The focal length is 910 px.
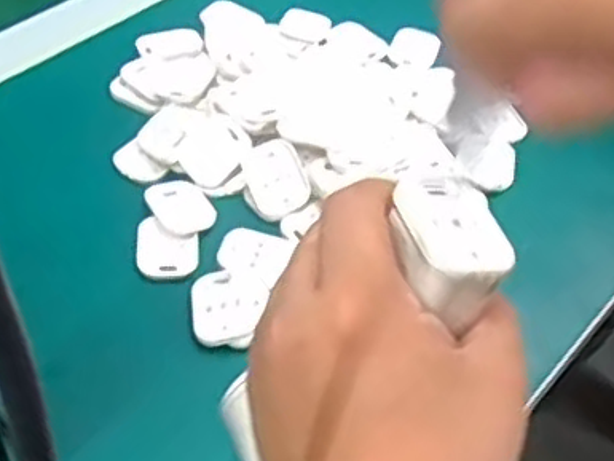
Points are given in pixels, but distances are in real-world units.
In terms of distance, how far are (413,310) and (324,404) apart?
0.037m

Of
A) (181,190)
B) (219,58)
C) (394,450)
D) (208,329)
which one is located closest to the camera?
(394,450)

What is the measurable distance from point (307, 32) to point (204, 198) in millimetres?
162

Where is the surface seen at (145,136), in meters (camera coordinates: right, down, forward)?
(-0.089, -0.052, 0.502)

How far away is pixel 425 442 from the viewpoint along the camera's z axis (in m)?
0.255

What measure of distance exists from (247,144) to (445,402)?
0.863ft

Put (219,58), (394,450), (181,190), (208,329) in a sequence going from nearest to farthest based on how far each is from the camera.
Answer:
(394,450), (208,329), (181,190), (219,58)

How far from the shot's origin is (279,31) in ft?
1.915

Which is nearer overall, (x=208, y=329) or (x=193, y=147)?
(x=208, y=329)

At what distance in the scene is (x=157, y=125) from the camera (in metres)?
0.506

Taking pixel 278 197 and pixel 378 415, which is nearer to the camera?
pixel 378 415

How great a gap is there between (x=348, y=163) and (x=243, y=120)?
0.205 ft

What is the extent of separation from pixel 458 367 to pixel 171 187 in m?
0.253

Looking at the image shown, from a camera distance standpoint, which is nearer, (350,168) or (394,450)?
(394,450)

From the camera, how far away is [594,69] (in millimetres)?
252

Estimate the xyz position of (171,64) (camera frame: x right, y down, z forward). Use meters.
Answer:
(-0.080, -0.098, 0.537)

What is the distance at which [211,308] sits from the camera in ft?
1.409

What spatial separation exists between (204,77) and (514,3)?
305mm

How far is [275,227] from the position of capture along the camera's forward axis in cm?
47.7

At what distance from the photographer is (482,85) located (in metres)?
0.273

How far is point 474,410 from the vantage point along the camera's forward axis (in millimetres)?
261

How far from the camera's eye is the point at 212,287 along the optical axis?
0.436 meters

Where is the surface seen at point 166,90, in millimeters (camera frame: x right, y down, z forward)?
(-81, -81, 522)
